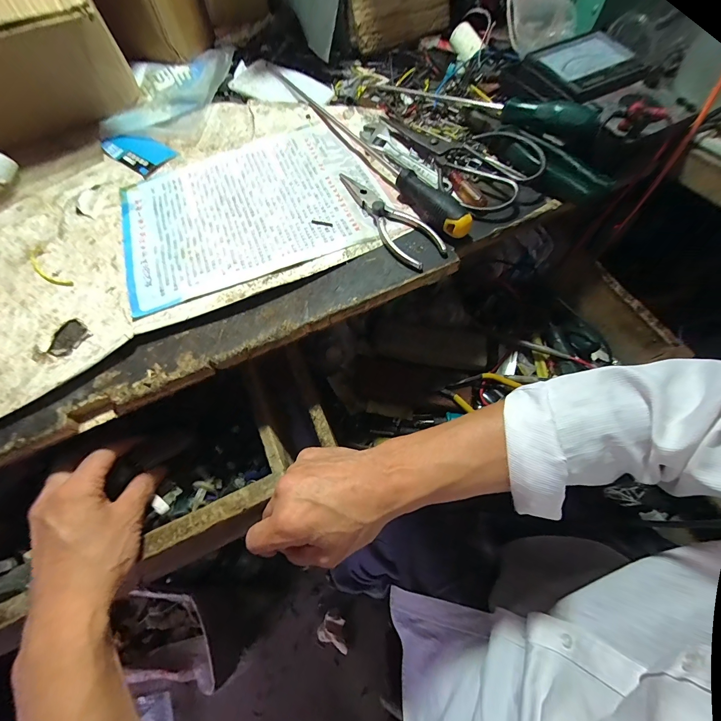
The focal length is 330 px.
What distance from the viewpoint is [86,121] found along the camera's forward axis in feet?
1.42

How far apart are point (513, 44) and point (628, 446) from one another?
528mm

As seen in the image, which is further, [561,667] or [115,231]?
[115,231]

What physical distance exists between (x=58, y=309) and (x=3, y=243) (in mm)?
134

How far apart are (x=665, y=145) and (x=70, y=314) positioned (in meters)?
0.64

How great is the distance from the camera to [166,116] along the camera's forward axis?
0.43 meters

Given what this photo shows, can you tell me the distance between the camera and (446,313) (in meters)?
0.47

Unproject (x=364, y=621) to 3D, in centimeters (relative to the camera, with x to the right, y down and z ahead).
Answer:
(1.1, 67.1, 84.7)

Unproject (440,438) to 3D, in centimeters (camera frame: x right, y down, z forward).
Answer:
(6.9, 6.8, 28.5)

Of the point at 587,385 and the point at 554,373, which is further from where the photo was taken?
the point at 554,373

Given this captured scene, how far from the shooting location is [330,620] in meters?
0.85

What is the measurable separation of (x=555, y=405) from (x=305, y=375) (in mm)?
278

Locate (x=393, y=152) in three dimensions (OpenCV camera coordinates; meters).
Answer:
(0.039, -0.243, 0.386)

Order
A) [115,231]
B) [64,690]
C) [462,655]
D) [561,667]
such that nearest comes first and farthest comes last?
1. [64,690]
2. [561,667]
3. [115,231]
4. [462,655]

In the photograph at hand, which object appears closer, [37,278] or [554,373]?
[37,278]

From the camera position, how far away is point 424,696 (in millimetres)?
412

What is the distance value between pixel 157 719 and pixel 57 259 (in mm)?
1058

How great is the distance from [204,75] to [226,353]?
16.90 inches

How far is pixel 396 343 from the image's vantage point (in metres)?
0.44

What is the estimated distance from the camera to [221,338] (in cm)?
29.0

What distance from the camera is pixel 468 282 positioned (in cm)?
47.9

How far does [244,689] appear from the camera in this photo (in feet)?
2.62

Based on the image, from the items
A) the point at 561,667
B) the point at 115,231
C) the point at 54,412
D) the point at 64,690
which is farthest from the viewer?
the point at 115,231
